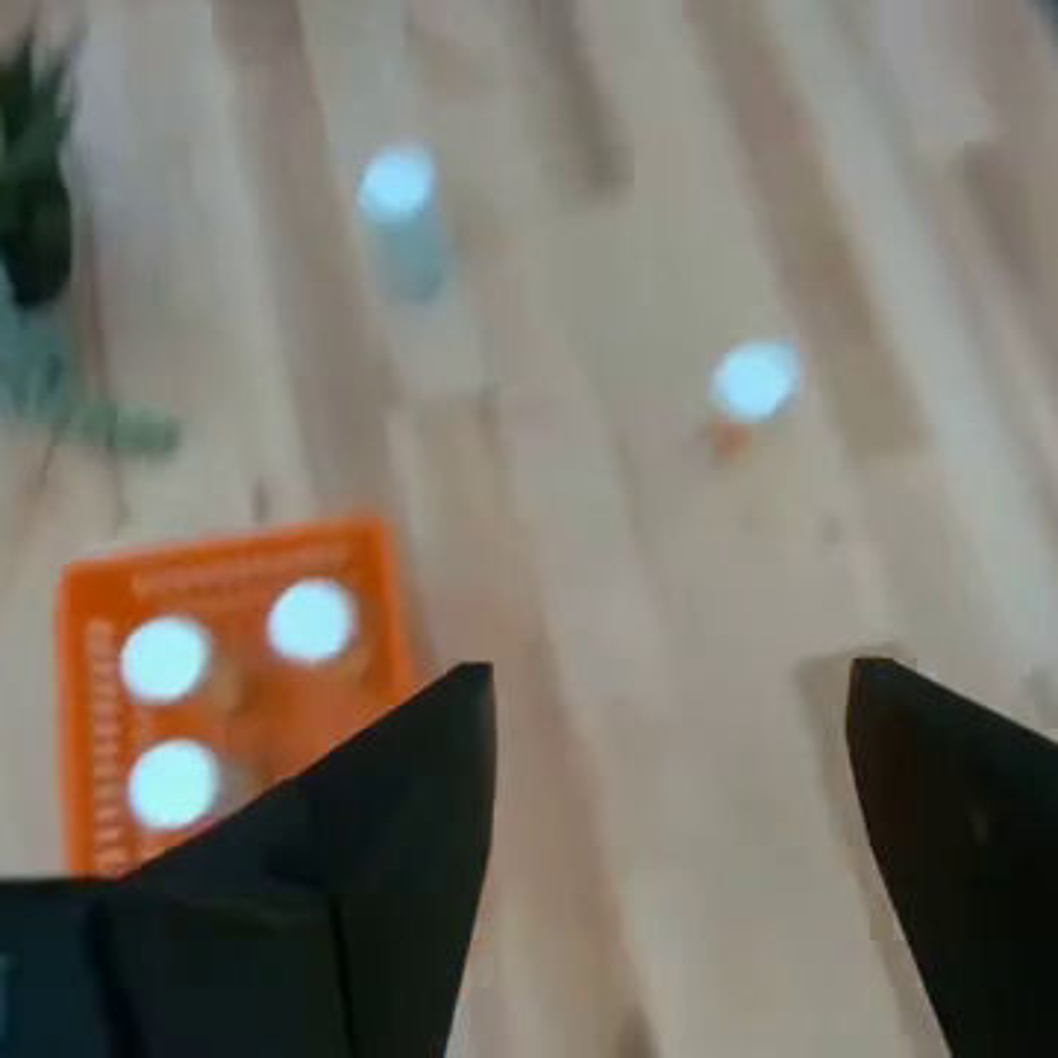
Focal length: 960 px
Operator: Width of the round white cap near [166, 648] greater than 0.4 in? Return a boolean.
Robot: True
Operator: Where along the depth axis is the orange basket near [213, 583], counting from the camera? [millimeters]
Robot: Looks like 321 mm.
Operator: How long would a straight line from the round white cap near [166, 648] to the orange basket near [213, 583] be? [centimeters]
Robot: 2.7 cm or so.
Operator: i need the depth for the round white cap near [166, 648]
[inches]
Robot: Its depth is about 12.0 in.
